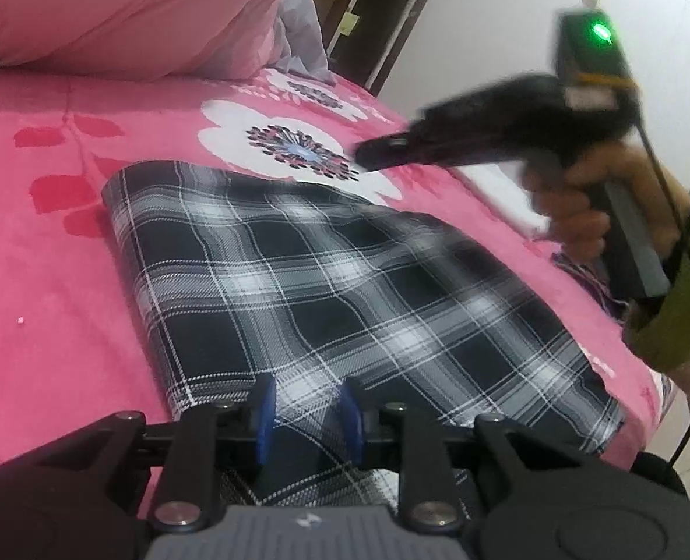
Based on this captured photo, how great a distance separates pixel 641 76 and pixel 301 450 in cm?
176.8

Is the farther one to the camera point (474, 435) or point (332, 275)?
point (332, 275)

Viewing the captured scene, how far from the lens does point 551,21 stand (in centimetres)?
144.8

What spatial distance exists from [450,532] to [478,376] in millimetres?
158

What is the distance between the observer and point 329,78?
1013 millimetres

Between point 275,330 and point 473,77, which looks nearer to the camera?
point 275,330

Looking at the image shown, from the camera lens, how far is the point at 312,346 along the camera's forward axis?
18.1cm

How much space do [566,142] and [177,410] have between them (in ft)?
0.812

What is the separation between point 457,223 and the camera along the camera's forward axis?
0.533m

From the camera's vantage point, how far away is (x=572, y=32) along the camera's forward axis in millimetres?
208

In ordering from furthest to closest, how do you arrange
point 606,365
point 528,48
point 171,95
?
point 528,48 > point 171,95 > point 606,365

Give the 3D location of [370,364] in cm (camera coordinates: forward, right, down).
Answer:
(18.7, 1.2, 3.7)

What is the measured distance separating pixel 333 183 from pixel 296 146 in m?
0.086

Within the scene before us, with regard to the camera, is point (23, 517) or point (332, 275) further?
point (332, 275)

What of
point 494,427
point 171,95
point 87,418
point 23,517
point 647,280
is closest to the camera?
point 23,517

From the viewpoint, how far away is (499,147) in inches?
9.42

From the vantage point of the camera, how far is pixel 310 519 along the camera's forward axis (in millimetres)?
59

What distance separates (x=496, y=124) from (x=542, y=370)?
5.46 inches

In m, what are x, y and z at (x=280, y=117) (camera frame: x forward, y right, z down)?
(0.560, -0.086, -0.223)

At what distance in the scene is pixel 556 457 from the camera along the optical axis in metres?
0.076

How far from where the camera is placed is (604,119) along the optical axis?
206 millimetres

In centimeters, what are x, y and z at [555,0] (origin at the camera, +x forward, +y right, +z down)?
(141.4, 93.7, -119.3)

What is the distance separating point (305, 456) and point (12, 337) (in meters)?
0.122
